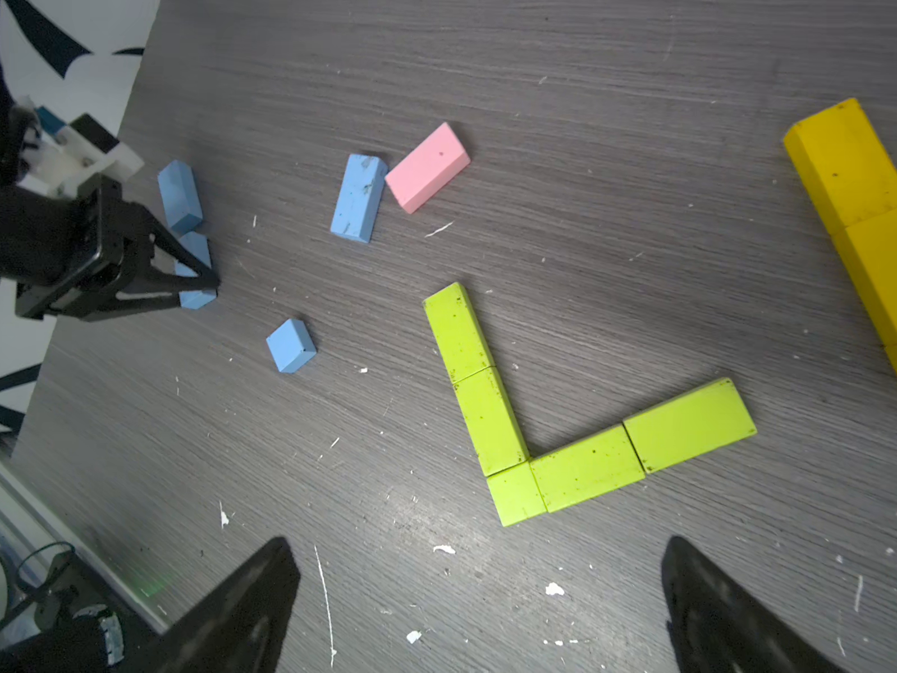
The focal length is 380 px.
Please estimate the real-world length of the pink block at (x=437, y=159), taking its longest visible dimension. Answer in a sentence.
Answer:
From one end to the other, the pink block at (x=437, y=159) is roughly 2.4 inches.
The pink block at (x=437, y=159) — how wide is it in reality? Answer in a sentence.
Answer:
From the image, the width of the pink block at (x=437, y=159) is estimated at 1.3 inches.
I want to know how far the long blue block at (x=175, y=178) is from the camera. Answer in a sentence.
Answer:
In this image, the depth of the long blue block at (x=175, y=178) is roughly 14.6 inches.
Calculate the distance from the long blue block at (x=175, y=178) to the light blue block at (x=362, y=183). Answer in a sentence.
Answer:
The distance separating the long blue block at (x=175, y=178) and the light blue block at (x=362, y=183) is roughly 8.9 inches.
